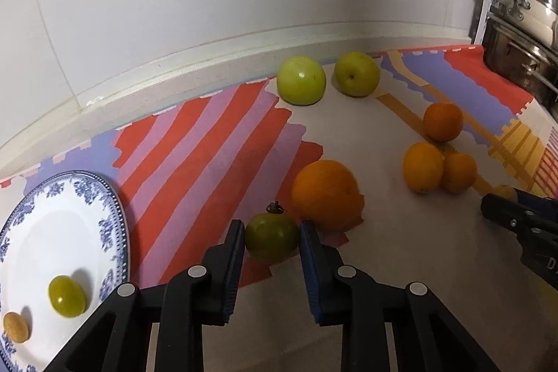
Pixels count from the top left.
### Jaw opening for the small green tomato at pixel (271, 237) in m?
It's about 0.028 m across.

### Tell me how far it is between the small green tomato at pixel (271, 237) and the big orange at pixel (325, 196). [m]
Approximately 0.034 m.

